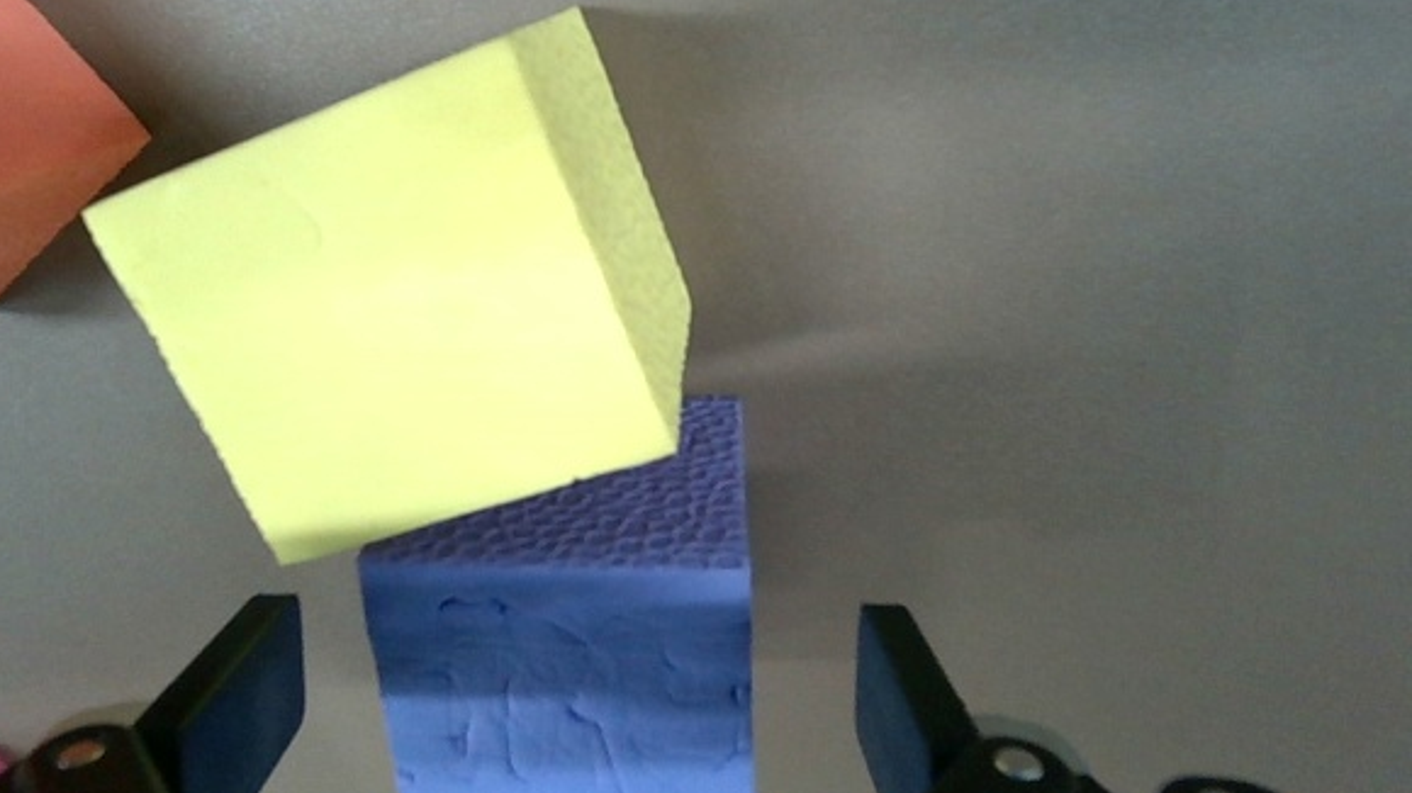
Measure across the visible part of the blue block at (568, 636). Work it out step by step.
True size ≈ 5.6 cm
Opposite edges: (372, 642), (747, 632)
Size in pixels = √((747 − 372)² + (642 − 632)²) = 375 px
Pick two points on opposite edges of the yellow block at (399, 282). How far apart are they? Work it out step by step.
True size ≈ 5.7 cm
Opposite edges: (330, 108), (488, 503)
Size in pixels = √((488 − 330)² + (503 − 108)²) = 425 px
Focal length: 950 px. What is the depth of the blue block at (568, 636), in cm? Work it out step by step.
Distance = focal length × true size ÷ size in pixels = 950 × 5.6 ÷ 375 = 14.2 cm
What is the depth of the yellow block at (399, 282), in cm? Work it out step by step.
Distance = focal length × true size ÷ size in pixels = 950 × 5.7 ÷ 425 = 12.7 cm
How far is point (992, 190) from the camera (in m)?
0.172
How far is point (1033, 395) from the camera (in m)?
0.184
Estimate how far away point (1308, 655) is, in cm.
20.0
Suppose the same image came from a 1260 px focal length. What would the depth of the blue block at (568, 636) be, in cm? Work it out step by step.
Distance = focal length × true size ÷ size in pixels = 1260 × 5.6 ÷ 375 = 18.8 cm
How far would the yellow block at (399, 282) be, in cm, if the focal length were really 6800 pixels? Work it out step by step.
Distance = focal length × true size ÷ size in pixels = 6800 × 5.7 ÷ 425 = 91.2 cm
